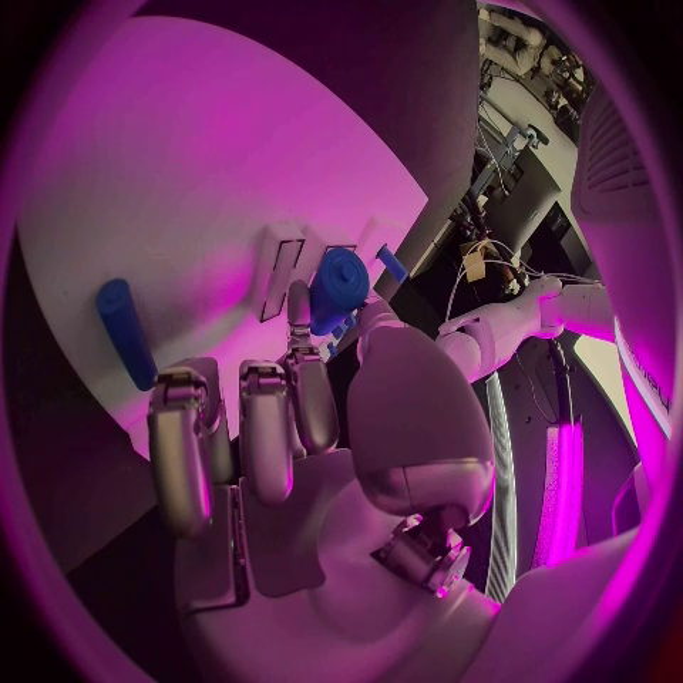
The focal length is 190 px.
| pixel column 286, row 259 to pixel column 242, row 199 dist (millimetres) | 38 |
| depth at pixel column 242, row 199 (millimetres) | 72 |
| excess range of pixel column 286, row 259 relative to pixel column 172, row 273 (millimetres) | 41 |
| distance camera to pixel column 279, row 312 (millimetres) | 137 |
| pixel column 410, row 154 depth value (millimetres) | 144 |
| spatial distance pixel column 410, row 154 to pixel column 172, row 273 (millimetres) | 202 |
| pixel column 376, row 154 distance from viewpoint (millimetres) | 114 |
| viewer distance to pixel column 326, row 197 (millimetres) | 111 |
